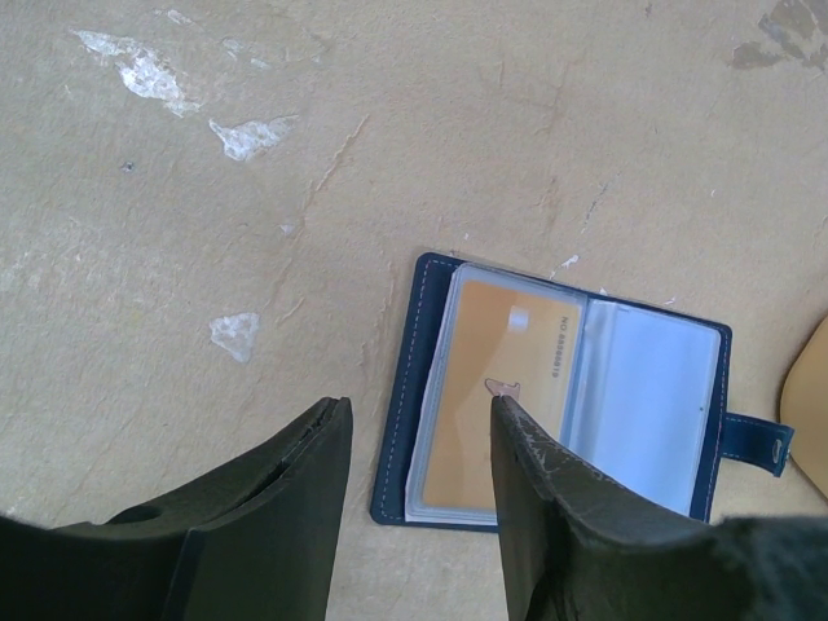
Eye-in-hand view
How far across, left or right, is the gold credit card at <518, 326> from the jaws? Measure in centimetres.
About 3.5 centimetres right, I think.
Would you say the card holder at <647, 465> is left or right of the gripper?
That's right.
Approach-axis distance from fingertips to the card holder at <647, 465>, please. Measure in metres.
0.031 metres from the fingertips.
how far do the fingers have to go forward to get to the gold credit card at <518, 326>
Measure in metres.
Looks like 0.062 metres.
